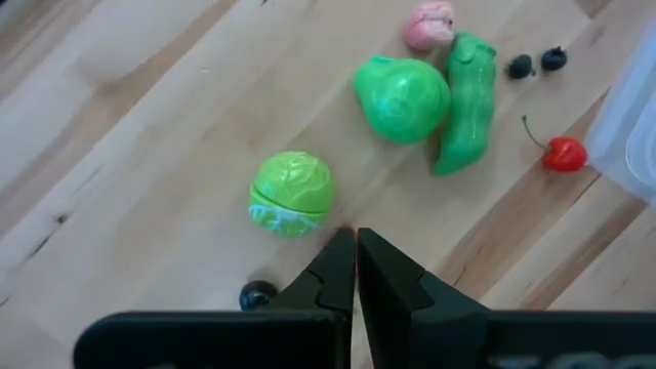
How much is the width of the green cabbage seen at 292,193, in centimetres? Answer in JSON.
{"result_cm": 4.7}
How far is the green cabbage seen at 292,193 from the green pod seen at 466,103, in centimetres? Answer in JSON.
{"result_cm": 11.9}
how far away is the red cherry seen at 564,154 from the camera in this shot
In centimetres, please. Answer in JSON.
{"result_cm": 21.9}
